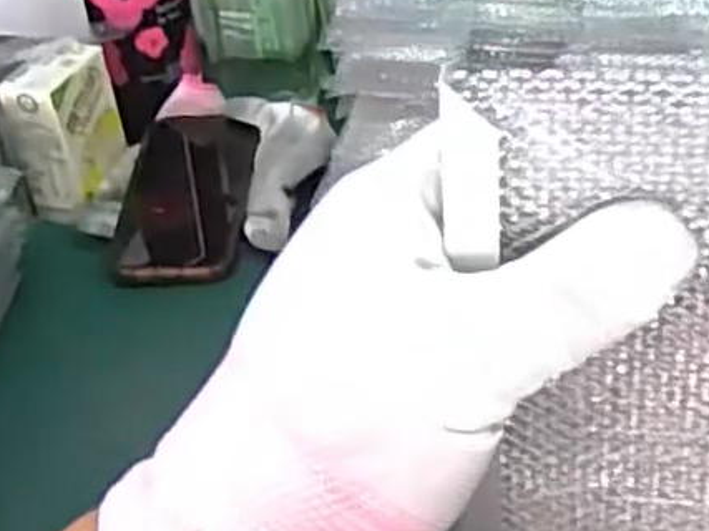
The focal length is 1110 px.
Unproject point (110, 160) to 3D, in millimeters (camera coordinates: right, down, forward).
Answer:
(-168, -73, 769)

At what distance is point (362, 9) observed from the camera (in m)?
0.59

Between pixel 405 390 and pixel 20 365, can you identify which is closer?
pixel 405 390

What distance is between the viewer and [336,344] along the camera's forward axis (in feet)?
0.75

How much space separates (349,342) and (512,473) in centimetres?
6.3

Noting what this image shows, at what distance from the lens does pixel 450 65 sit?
0.59 meters

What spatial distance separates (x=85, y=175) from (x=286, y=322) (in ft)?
1.78

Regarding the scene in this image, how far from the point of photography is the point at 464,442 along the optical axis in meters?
0.21

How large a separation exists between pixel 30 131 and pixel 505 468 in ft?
1.77

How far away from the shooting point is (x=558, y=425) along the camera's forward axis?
0.26 m

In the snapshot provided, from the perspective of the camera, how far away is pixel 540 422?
0.26m

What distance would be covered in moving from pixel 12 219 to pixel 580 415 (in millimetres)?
501

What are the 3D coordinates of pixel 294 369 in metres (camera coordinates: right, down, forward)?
(-0.012, 0.021, 0.230)

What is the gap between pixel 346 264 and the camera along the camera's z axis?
23.8 cm

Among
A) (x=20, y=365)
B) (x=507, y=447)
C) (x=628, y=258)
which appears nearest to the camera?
(x=628, y=258)

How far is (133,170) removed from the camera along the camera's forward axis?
0.79 metres

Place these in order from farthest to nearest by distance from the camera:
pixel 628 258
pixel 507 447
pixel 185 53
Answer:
pixel 185 53 > pixel 507 447 > pixel 628 258

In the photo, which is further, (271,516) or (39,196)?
(39,196)

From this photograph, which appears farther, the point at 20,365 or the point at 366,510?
the point at 20,365

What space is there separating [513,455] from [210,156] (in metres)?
0.62

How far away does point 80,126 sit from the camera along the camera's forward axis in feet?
2.41

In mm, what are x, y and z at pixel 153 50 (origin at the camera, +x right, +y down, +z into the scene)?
(-142, -152, 782)
